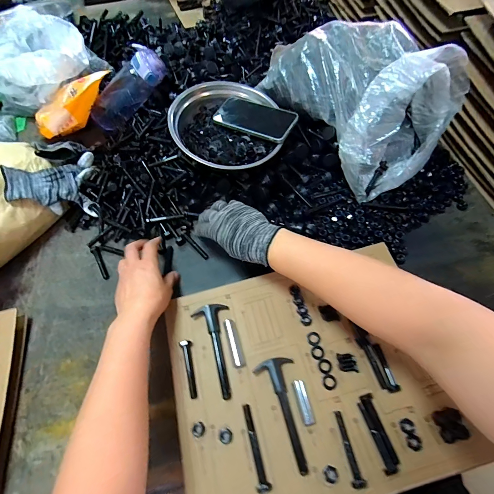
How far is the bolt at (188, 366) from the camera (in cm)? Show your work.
Endpoints: (184, 340), (196, 397)
Actual size ~ 8.5 cm
Apparent size = sqrt((196 - 184)**2 + (397 - 340)**2) = 58 px
Focal length ~ 280 px
Distance = focal length * actual size / apparent size = 280 * 8.5 / 58 = 41.0 cm
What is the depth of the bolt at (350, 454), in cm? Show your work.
Endpoints: (339, 411), (359, 489)
Actual size ~ 9.8 cm
Apparent size = sqrt((359 - 339)**2 + (489 - 411)**2) = 81 px
Distance = focal length * actual size / apparent size = 280 * 9.8 / 81 = 33.9 cm
